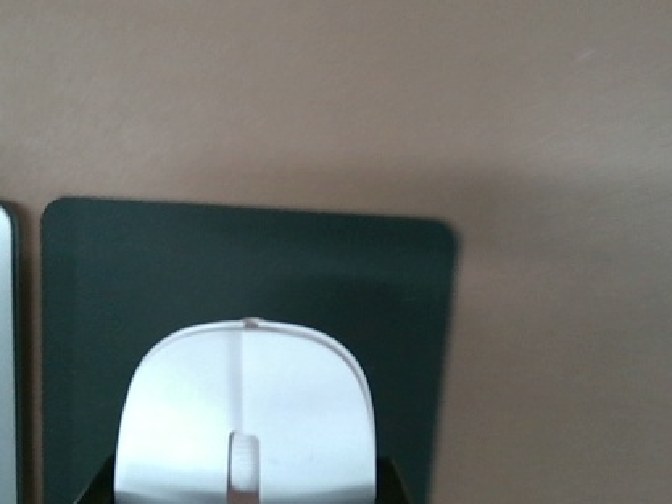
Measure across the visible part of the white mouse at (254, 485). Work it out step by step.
True span ≈ 5.5 cm
Endpoints: (115, 485), (374, 485)
Span in the image = 374 - 115 = 259 px
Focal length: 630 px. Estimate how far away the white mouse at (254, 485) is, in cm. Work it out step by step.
Distance from the camera = focal length · true span / span in the image = 630 · 5.5 / 259 = 13.4 cm
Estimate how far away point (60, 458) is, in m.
0.260
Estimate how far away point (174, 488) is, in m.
0.129
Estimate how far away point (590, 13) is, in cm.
24.0
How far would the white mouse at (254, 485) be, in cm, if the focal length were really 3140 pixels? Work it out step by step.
Distance from the camera = focal length · true span / span in the image = 3140 · 5.5 / 259 = 66.7 cm
